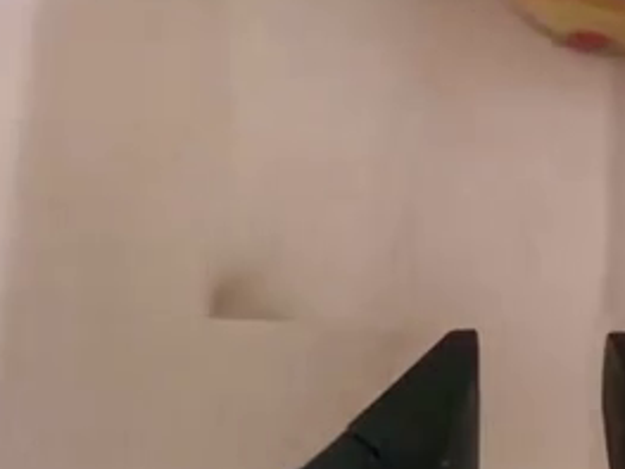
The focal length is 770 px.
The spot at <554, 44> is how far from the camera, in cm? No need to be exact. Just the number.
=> 19
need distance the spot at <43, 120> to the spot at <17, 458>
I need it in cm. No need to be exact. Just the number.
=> 8
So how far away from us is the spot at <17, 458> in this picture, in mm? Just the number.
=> 191
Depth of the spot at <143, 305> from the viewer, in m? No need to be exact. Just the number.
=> 0.19
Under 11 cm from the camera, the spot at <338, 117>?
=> No
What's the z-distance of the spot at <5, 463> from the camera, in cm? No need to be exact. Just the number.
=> 19
